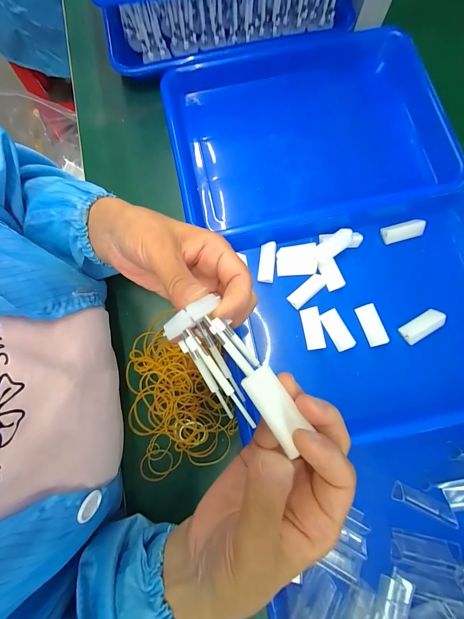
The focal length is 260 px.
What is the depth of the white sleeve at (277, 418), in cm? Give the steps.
Edge pixels: (244, 378), (299, 456)
Physical size ≈ 5.1 cm
Apparent size = √((299 − 244)² + (456 − 378)²) = 95 px
Depth = focal length × physical size ÷ apparent size = 260 × 5.1 ÷ 95 = 14.0 cm
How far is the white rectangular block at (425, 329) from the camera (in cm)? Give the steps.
Edge pixels: (403, 339), (444, 313)
Physical size ≈ 5.4 cm
Apparent size = √((444 − 403)² + (339 − 313)²) = 49 px
Depth = focal length × physical size ÷ apparent size = 260 × 5.4 ÷ 49 = 28.7 cm
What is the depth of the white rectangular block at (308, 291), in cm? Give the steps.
Edge pixels: (291, 304), (323, 276)
Physical size ≈ 4.9 cm
Apparent size = √((323 − 291)² + (304 − 276)²) = 43 px
Depth = focal length × physical size ÷ apparent size = 260 × 4.9 ÷ 43 = 29.6 cm
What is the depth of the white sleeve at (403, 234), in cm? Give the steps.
Edge pixels: (381, 237), (426, 225)
Physical size ≈ 5.5 cm
Apparent size = √((426 − 381)² + (237 − 225)²) = 47 px
Depth = focal length × physical size ÷ apparent size = 260 × 5.5 ÷ 47 = 30.4 cm
